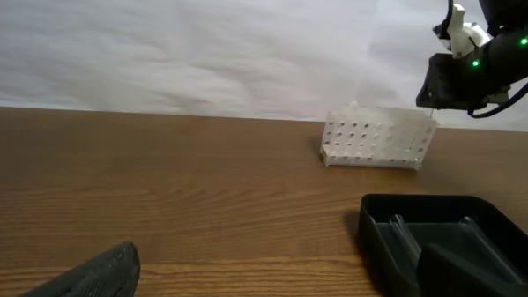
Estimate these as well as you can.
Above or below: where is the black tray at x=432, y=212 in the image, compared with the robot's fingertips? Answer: above
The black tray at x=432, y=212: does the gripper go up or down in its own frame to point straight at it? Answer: down
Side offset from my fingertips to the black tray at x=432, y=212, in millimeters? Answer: right 203 millimeters
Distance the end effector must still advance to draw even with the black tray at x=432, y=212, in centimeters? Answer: 24 centimeters
